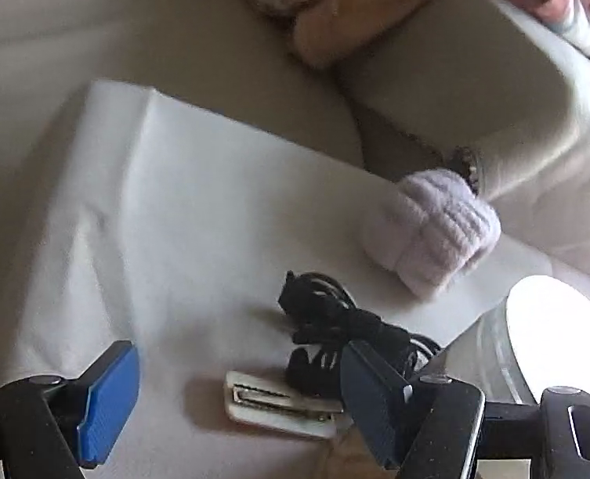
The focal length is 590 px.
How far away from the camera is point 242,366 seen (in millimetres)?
218

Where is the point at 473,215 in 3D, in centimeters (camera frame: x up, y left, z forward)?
(1.2, -9.2, 29.1)

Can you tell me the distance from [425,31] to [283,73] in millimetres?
152

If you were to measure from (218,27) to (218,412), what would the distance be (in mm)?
483

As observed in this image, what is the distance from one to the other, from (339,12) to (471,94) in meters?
0.204

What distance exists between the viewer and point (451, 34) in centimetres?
49.8

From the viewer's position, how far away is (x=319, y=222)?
31.0cm

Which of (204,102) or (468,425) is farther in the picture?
(204,102)

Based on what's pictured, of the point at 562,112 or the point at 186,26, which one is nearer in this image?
the point at 562,112

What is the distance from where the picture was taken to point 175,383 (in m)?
0.197

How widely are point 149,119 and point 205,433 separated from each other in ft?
0.553

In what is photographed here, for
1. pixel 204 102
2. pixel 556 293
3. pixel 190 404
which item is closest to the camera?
pixel 556 293

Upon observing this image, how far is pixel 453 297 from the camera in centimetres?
33.2

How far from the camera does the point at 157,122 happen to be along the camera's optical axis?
0.293 meters

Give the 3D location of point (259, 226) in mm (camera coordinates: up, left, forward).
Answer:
(6, 17, 282)

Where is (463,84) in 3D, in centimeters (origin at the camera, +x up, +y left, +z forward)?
(12.5, -14.0, 45.6)

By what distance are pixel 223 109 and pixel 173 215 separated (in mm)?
243

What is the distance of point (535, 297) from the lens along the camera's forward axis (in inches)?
6.24

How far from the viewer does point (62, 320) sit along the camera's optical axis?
188mm

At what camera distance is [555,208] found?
398 millimetres

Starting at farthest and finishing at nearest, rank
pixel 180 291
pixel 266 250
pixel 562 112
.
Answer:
pixel 562 112 → pixel 266 250 → pixel 180 291

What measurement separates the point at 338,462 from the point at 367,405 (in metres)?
0.093

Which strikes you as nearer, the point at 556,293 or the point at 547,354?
the point at 547,354
